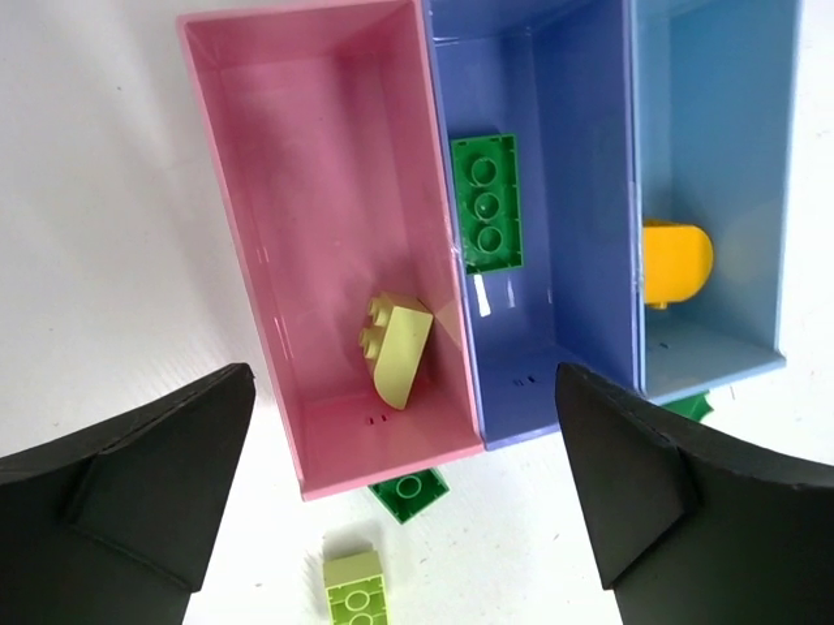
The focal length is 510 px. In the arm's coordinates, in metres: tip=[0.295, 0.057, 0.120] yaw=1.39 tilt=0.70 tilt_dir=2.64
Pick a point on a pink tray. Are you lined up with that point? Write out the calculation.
Pink tray: at (300, 195)
Going straight down, the gripper lands at: (353, 304)
Error right in the picture ≈ -0.022 m
Error up in the picture ≈ 0.051 m
Picture right, in the arm's axes = (cos(yaw), sin(yaw)) = (cos(1.39), sin(1.39)) = (0.180, 0.984)
Picture up, in the arm's axes = (-sin(yaw), cos(yaw)) = (-0.984, 0.180)
Move = error right × picture right + error up × picture up = -0.022 × (0.180, 0.984) + 0.051 × (-0.984, 0.180) = (-0.054, -0.012) m
Goal = tip + move = (0.295, 0.057) + (-0.054, -0.012) = (0.241, 0.045) m
Distance to move = √((-0.054)² + (-0.012)²) = 0.055 m
Lined up (within 0.02 m)? 0.055 ≥ 0.02, so no
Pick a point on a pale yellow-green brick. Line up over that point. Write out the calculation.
Pale yellow-green brick: at (396, 344)
Going straight down, the gripper lands at: (353, 304)
Error right in the picture ≈ 0.015 m
Error up in the picture ≈ -0.014 m
Picture right, in the arm's axes = (cos(yaw), sin(yaw)) = (cos(1.39), sin(1.39)) = (0.180, 0.984)
Picture up, in the arm's axes = (-sin(yaw), cos(yaw)) = (-0.984, 0.180)
Move = error right × picture right + error up × picture up = 0.015 × (0.180, 0.984) + (-0.014) × (-0.984, 0.180) = (0.016, 0.012) m
Goal = tip + move = (0.295, 0.057) + (0.016, 0.012) = (0.311, 0.069) m
Distance to move = √(0.016² + 0.012²) = 0.02000 m
Lined up to begin with (within 0.02 m)? 0.02000 ≥ 0.02, so no
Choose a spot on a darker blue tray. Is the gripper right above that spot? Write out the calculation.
Darker blue tray: at (574, 195)
Going straight down, the gripper lands at: (353, 304)
Error right in the picture ≈ 0.098 m
Error up in the picture ≈ 0.050 m
Picture right, in the arm's axes = (cos(yaw), sin(yaw)) = (cos(1.39), sin(1.39)) = (0.180, 0.984)
Picture up, in the arm's axes = (-sin(yaw), cos(yaw)) = (-0.984, 0.180)
Move = error right × picture right + error up × picture up = 0.098 × (0.180, 0.984) + 0.050 × (-0.984, 0.180) = (-0.032, 0.105) m
Goal = tip + move = (0.295, 0.057) + (-0.032, 0.105) = (0.263, 0.162) m
Distance to move = √((-0.032)² + 0.105²) = 0.110 m
Lined up (within 0.02 m)? 0.110 ≥ 0.02, so no
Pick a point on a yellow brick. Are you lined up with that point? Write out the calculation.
Yellow brick: at (675, 263)
Going straight down, the gripper lands at: (353, 304)
Error right in the picture ≈ 0.154 m
Error up in the picture ≈ 0.018 m
Picture right, in the arm's axes = (cos(yaw), sin(yaw)) = (cos(1.39), sin(1.39)) = (0.180, 0.984)
Picture up, in the arm's axes = (-sin(yaw), cos(yaw)) = (-0.984, 0.180)
Move = error right × picture right + error up × picture up = 0.154 × (0.180, 0.984) + 0.018 × (-0.984, 0.180) = (0.010, 0.155) m
Goal = tip + move = (0.295, 0.057) + (0.010, 0.155) = (0.305, 0.212) m
Distance to move = √(0.010² + 0.155²) = 0.155 m
Lined up (within 0.02 m)? 0.155 ≥ 0.02, so no
